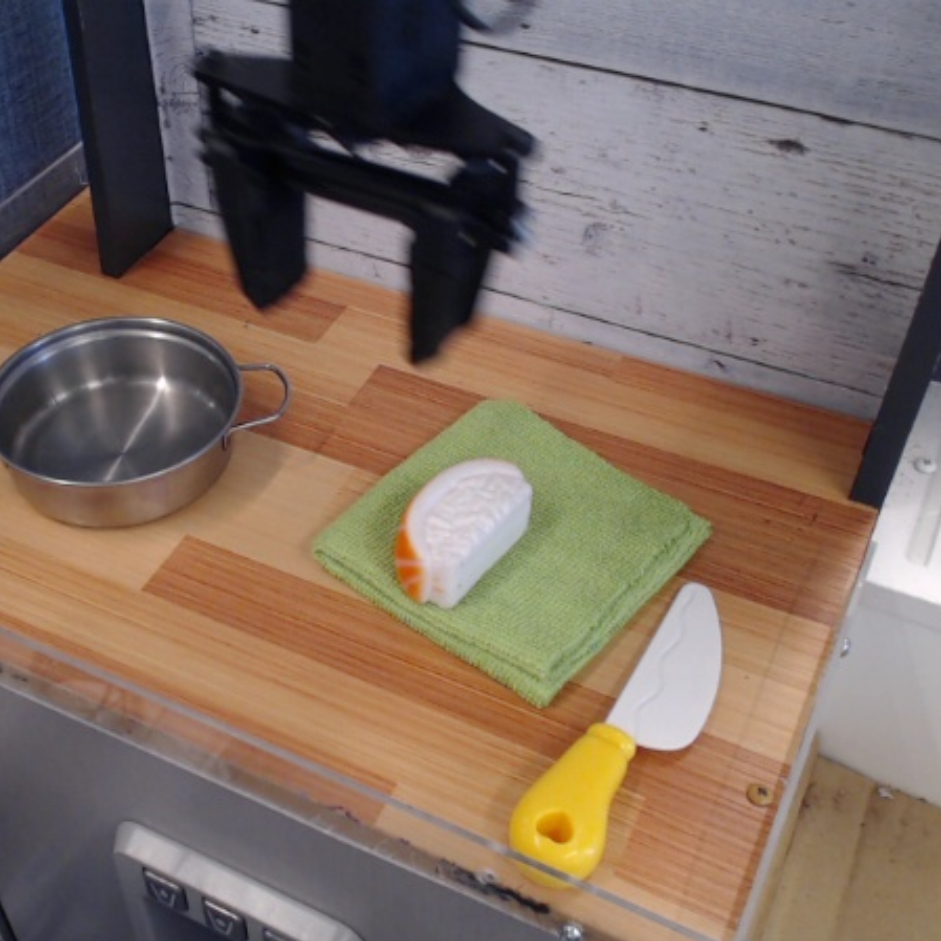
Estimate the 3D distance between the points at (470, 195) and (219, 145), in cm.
7.5
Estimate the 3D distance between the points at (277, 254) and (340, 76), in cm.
7.1
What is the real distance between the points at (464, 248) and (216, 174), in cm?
7.7
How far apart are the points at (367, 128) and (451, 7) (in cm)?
4.1
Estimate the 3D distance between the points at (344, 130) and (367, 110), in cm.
0.9
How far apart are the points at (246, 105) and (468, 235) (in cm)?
8.0
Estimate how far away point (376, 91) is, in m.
0.318
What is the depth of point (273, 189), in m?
0.366
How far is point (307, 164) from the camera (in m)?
0.351
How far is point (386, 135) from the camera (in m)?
0.324
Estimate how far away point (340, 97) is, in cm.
32.4
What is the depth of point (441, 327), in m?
0.349
